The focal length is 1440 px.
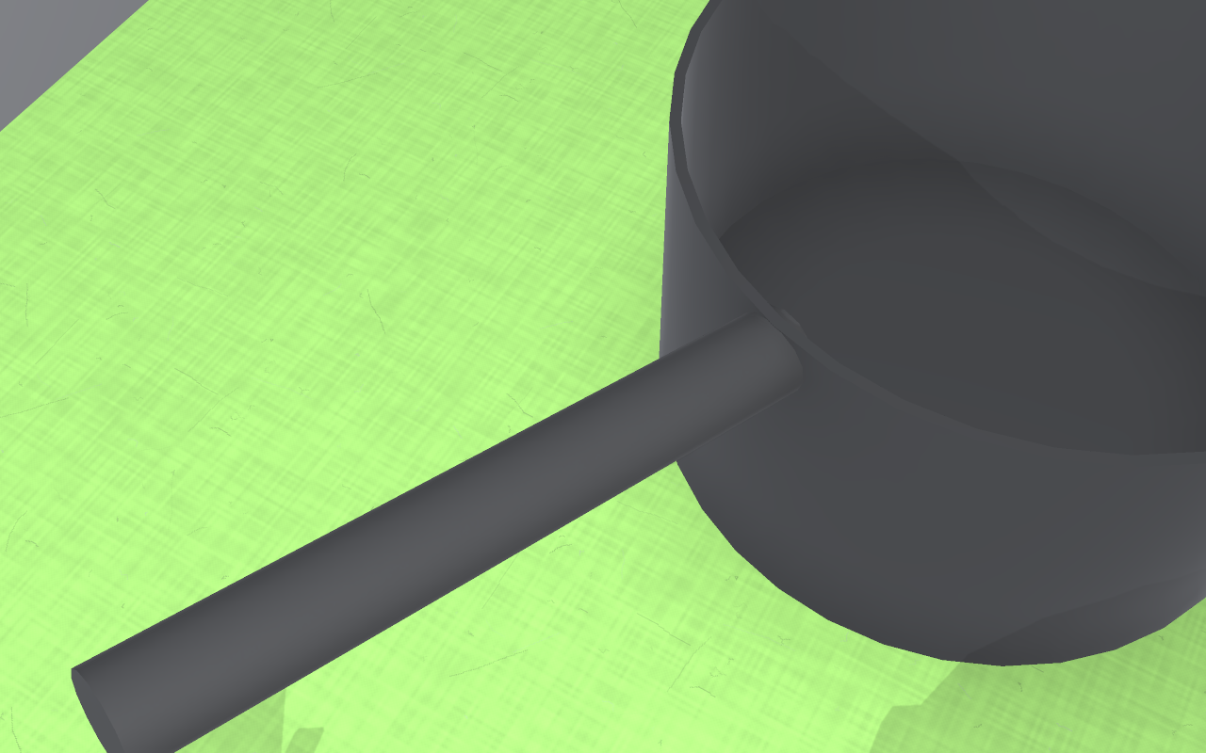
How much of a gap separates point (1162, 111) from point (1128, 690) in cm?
18.5

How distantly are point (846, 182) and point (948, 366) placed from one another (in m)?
0.083

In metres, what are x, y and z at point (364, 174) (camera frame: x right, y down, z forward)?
(-0.084, -0.071, 0.509)

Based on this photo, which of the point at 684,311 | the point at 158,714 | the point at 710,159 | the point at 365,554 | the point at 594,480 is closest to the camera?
the point at 158,714

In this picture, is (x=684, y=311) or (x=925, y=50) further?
(x=925, y=50)

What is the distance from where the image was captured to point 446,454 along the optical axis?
445 millimetres

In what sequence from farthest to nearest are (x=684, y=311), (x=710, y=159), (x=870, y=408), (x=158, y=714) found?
(x=710, y=159)
(x=684, y=311)
(x=870, y=408)
(x=158, y=714)

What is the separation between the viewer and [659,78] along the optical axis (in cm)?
53.9

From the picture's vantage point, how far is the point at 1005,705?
402 mm

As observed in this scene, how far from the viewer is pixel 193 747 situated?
1.281 feet

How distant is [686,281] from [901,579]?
0.096 meters

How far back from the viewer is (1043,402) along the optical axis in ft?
1.492

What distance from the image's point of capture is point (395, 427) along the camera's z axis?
450 mm

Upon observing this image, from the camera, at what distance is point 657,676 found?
40.5 cm

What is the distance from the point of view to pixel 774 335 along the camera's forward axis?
330mm

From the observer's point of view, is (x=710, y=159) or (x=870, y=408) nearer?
(x=870, y=408)

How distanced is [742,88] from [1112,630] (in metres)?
0.190

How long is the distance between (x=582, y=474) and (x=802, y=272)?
0.672 feet

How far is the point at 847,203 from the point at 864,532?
167mm

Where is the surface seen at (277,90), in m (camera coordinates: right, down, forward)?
(-0.120, -0.105, 0.532)

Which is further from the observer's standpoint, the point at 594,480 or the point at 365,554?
the point at 594,480

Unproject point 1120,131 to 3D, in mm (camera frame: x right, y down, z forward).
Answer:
(171, -81, 477)

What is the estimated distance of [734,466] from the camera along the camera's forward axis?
39.5 cm
